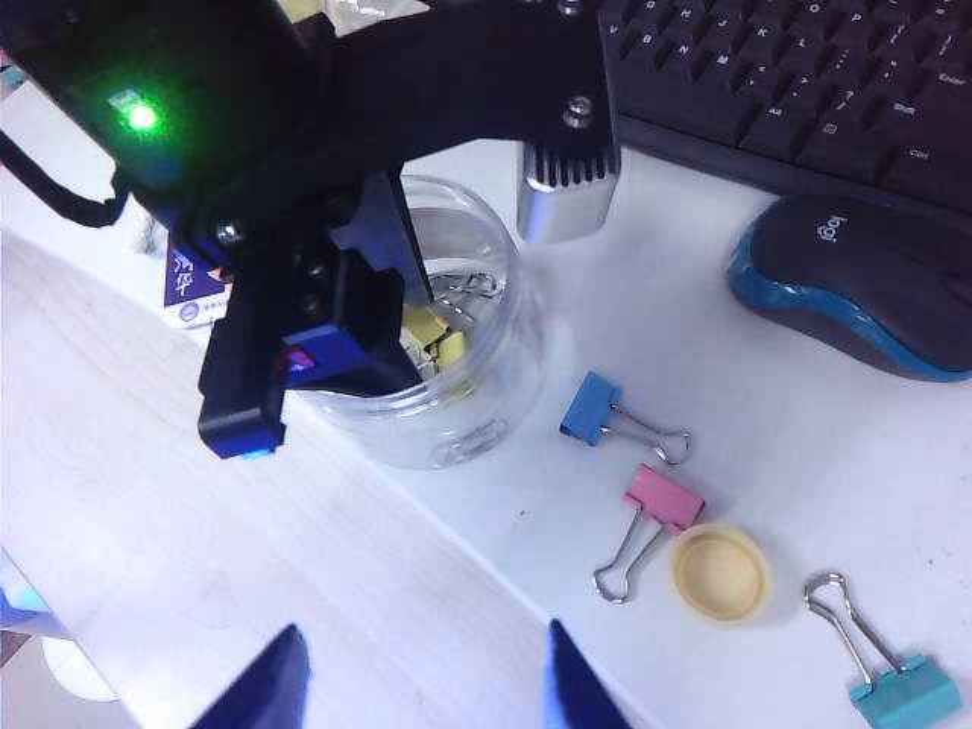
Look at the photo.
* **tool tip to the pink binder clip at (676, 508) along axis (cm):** 12.2
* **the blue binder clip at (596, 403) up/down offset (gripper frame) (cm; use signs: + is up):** -7.4
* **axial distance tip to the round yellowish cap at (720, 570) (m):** 0.105
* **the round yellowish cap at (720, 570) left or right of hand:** right
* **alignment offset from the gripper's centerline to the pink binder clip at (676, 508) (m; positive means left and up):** -0.071, -0.092
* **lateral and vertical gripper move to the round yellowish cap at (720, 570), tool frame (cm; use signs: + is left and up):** -8.4, -10.4
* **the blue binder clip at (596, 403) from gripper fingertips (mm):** 184
